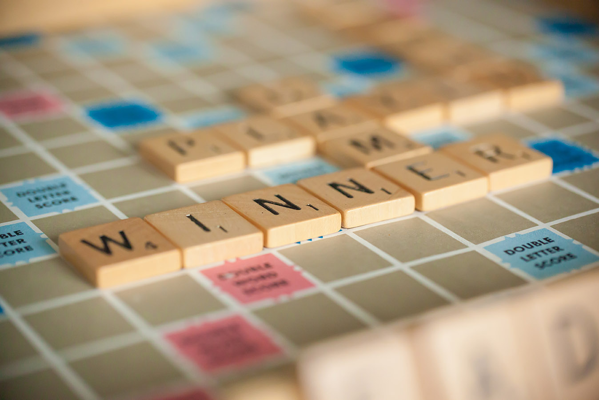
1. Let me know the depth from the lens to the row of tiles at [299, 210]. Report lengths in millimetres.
Close to 234 mm.
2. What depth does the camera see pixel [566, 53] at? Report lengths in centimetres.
That's 34.2 cm.
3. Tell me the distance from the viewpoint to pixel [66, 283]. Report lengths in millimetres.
Looks like 217 mm.
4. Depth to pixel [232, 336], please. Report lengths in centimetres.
Somewhere near 20.3 cm.
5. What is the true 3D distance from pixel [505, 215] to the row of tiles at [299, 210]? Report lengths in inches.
Straight line: 1.8 in.
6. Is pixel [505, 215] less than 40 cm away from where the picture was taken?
Yep.
